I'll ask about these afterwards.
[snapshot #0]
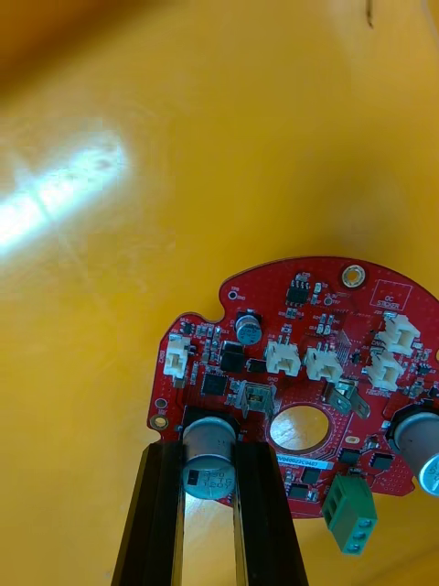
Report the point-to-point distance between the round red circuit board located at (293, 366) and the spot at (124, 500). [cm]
10.7
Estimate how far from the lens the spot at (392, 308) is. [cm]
10.3
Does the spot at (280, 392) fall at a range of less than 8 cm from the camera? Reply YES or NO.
NO
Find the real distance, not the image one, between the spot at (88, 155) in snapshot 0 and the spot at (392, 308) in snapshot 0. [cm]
10.9
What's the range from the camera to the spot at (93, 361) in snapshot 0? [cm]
14.0
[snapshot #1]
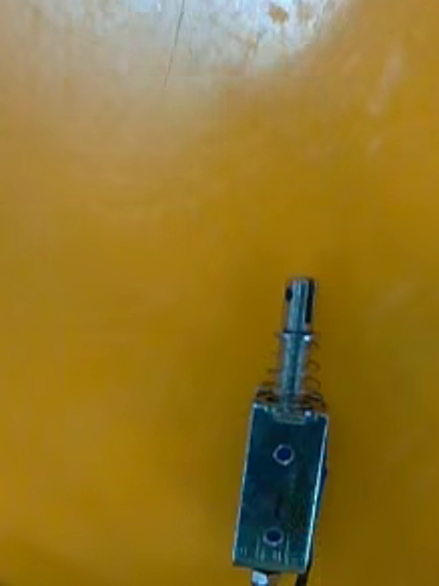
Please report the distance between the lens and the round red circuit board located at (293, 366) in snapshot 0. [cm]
10.2
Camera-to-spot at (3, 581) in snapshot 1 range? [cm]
15.9
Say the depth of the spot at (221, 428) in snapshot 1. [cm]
15.2
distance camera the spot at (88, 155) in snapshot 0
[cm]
12.3
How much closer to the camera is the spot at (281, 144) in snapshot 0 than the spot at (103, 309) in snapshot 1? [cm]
2.2
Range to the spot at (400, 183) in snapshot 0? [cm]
13.2
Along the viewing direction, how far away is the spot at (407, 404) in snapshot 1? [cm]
14.9
